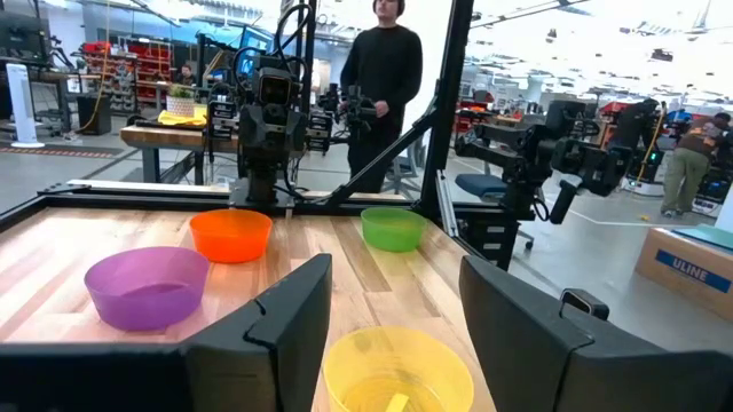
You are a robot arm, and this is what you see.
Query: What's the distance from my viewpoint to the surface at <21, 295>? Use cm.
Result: 40.5 cm.
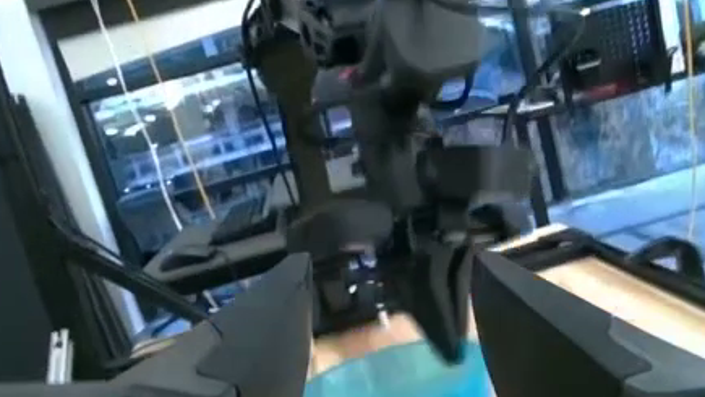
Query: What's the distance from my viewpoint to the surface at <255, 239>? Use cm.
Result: 124.1 cm.
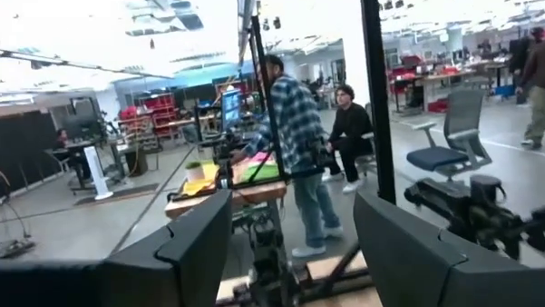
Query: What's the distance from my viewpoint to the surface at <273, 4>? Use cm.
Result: 518.5 cm.
